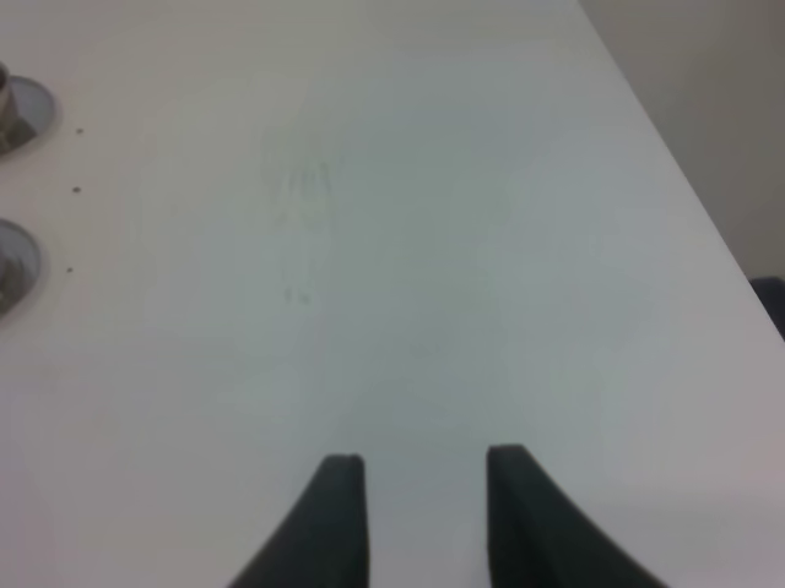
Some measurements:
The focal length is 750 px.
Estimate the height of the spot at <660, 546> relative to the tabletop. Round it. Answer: 0.00 m
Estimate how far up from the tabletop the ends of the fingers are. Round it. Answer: 0.27 m
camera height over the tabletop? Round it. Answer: 0.38 m
